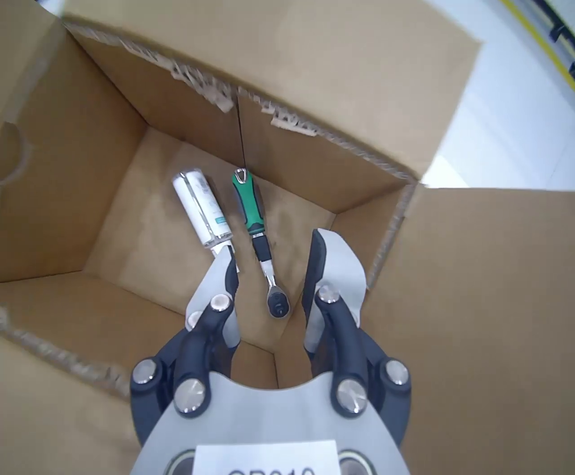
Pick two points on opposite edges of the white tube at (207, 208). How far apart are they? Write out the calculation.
Physical span: about 3.9 cm
Opposite edges: (189, 218), (218, 203)
Span in pixels = sqrt((218 - 189)^2 + (218 - 203)^2) = 33 px
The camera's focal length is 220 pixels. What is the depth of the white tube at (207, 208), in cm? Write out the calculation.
Distance from the camera = focal length * physical span / span in pixels = 220 * 3.9 / 33 = 26.0 cm
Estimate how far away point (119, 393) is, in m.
0.15
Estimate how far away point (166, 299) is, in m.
0.29
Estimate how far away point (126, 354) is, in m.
0.18
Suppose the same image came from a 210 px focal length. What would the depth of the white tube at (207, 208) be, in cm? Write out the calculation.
Distance from the camera = focal length * physical span / span in pixels = 210 * 3.9 / 33 = 24.8 cm
